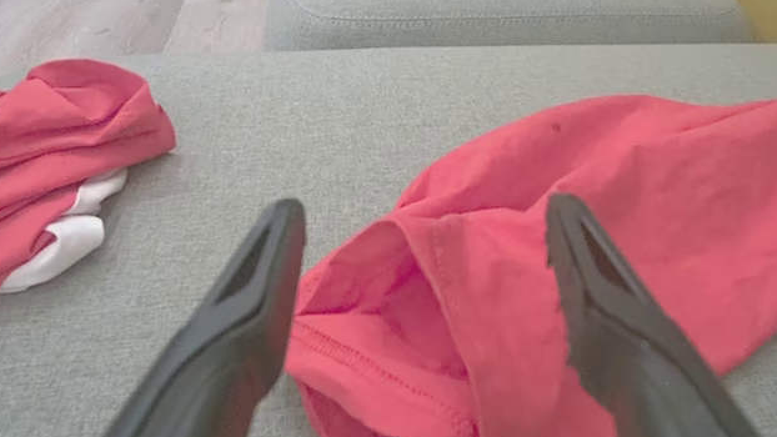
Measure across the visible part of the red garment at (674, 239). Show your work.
True size ≈ 14.4 cm
Opposite edges: (587, 100), (747, 356)
Size in pixels = √((747 − 587)² + (356 − 100)²) = 302 px
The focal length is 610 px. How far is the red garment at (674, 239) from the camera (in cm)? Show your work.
Depth = focal length × true size ÷ size in pixels = 610 × 14.4 ÷ 302 = 29.1 cm
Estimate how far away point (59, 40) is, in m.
1.317
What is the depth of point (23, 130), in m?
0.285
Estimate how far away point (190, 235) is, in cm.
28.5
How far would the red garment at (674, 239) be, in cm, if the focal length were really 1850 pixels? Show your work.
Depth = focal length × true size ÷ size in pixels = 1850 × 14.4 ÷ 302 = 88.2 cm
